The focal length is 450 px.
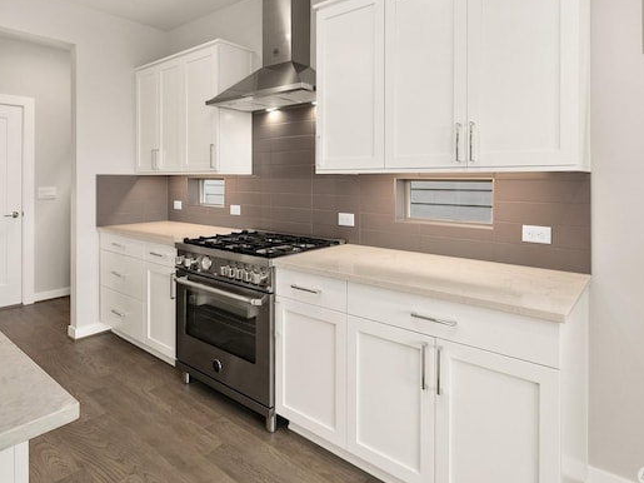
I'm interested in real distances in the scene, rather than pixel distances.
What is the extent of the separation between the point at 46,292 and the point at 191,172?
295 centimetres

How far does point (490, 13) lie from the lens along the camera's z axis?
186 centimetres

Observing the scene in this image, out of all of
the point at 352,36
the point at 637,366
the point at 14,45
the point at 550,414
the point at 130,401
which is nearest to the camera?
the point at 550,414

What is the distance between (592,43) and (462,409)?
166cm

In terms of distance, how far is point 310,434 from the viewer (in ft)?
7.77

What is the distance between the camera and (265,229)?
349 centimetres

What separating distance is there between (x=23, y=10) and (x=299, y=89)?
2.44 metres

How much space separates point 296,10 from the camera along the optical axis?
294cm

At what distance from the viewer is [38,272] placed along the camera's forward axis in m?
5.14

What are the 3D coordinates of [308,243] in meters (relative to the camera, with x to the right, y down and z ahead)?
(-0.09, 0.01, 2.85)

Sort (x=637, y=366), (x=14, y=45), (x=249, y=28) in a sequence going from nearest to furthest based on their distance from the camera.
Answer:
(x=637, y=366) < (x=249, y=28) < (x=14, y=45)

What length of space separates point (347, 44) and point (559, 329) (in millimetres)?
1752

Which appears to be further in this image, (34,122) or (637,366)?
(34,122)

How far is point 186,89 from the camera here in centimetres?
350

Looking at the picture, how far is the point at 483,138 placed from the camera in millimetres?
1928

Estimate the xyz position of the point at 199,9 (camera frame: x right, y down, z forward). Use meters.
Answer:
(-1.03, -1.95, 3.72)

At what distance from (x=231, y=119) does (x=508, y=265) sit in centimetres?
225

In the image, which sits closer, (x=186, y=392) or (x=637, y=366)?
(x=637, y=366)

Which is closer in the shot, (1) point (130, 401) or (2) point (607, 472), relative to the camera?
(2) point (607, 472)

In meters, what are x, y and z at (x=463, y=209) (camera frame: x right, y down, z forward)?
(0.80, -0.18, 2.50)

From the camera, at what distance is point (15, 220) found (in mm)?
4883

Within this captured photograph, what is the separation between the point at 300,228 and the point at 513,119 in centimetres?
173

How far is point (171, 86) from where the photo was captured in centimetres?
365
